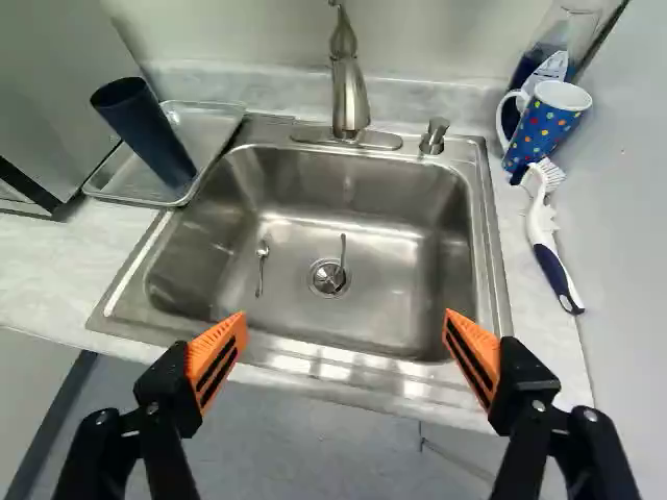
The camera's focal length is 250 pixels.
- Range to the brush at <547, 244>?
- 15.6 in
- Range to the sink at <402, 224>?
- 26.4 in
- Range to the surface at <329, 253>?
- 26.6 in
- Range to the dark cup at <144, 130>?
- 15.8 in
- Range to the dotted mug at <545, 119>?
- 15.6 in
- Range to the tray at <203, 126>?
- 24.1 in
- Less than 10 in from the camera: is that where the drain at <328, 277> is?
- nope
